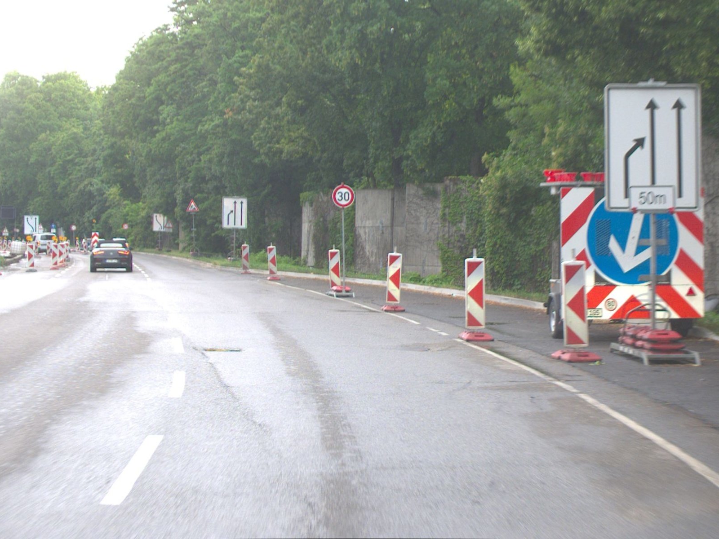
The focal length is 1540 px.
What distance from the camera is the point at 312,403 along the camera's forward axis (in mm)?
14276

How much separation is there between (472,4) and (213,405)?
42.4 m

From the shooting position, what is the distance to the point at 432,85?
6214cm

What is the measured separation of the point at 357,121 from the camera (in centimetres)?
6164

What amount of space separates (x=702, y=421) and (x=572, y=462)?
279 centimetres

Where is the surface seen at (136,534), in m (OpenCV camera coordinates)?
(-1.15, 1.36, 7.94)

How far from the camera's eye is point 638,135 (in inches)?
775

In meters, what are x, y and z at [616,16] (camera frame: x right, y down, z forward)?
(4.76, -4.66, 28.56)

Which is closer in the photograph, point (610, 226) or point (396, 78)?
point (610, 226)

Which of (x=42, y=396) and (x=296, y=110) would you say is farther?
(x=296, y=110)

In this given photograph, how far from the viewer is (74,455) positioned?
34.7ft

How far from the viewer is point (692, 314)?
23.4 m

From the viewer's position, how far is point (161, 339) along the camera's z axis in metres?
22.9

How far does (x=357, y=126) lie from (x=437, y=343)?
38475 millimetres

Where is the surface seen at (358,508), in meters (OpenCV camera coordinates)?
(-0.01, 1.35, 8.75)

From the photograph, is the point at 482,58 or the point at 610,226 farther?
the point at 482,58

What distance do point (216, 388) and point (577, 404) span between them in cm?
375

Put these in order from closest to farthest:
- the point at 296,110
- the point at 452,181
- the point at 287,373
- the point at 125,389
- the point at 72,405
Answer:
the point at 72,405, the point at 125,389, the point at 287,373, the point at 452,181, the point at 296,110

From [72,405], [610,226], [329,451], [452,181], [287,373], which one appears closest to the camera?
[329,451]

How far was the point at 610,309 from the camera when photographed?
23.3 m

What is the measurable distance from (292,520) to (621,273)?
15.7m

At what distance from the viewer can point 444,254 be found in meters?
56.3

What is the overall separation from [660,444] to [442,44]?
48467 mm
